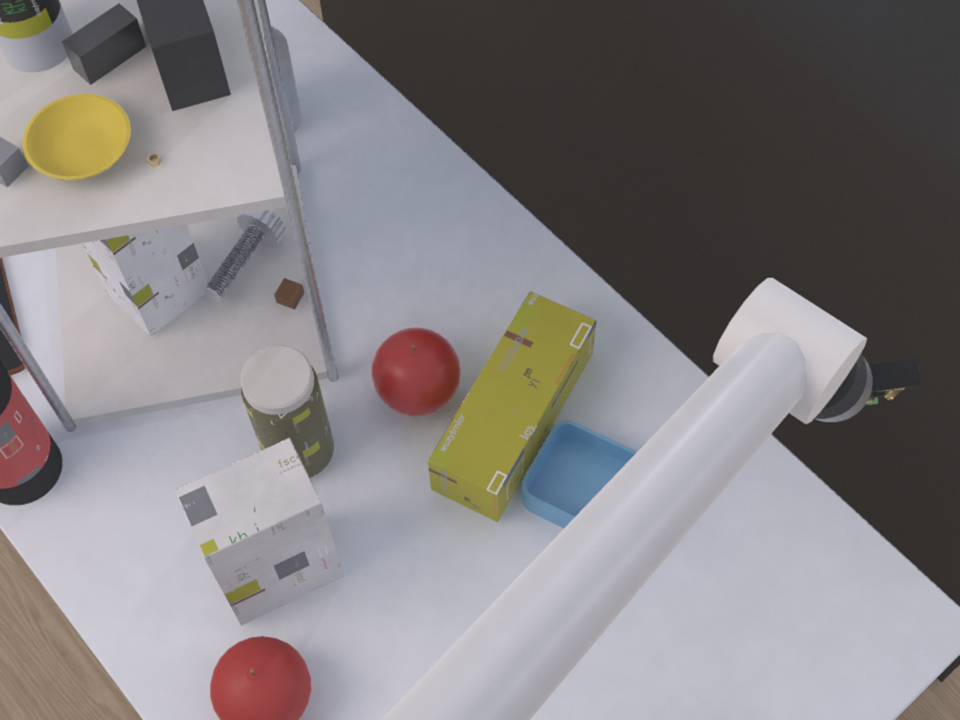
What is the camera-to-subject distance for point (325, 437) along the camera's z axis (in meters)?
1.223

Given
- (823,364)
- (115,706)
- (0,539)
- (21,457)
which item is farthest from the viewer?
(0,539)

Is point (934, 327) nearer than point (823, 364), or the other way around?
point (823, 364)

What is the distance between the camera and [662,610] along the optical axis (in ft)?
3.918

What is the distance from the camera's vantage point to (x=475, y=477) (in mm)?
1187

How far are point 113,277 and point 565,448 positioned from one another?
1.478ft

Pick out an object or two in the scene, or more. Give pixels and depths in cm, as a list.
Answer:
- block (289, 293): 132.4 cm

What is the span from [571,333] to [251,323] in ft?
1.040

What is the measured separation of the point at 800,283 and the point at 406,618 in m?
0.609

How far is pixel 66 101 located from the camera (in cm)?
107.4

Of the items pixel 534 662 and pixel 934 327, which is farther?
pixel 934 327

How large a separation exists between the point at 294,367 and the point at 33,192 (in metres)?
0.252

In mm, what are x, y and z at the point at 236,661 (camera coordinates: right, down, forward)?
(-198, 245, 1103)

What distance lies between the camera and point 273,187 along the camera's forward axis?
1.054m

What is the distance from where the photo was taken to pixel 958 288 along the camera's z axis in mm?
1290

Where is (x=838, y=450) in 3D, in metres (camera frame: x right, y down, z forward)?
(0.441, 0.111, 1.667)

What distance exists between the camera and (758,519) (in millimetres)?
1234

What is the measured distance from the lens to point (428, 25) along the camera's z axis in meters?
1.851
